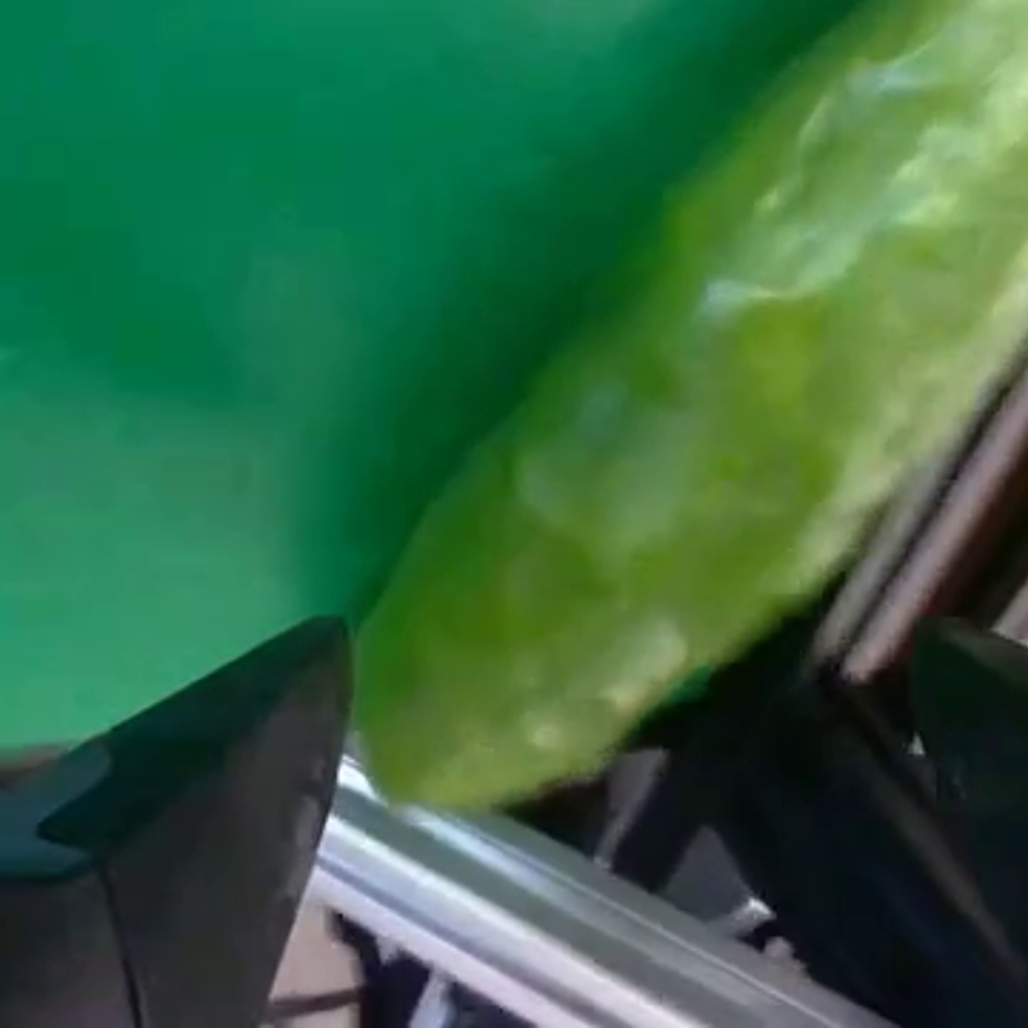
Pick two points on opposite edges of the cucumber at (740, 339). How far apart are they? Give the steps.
Physical size ≈ 4.6 cm
Edge pixels: (644, 262), (904, 472)
Size in pixels = √((904 − 644)² + (472 − 262)²) = 334 px
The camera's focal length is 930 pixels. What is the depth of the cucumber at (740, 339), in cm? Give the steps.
Distance = focal length × physical size / size in pixels = 930 × 4.6 / 334 = 12.8 cm
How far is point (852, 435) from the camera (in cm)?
12.0
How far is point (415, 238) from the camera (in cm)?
12.3
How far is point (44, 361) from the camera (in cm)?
11.5
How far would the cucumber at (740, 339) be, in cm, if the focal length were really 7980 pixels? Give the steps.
Distance = focal length × physical size / size in pixels = 7980 × 4.6 / 334 = 109.9 cm
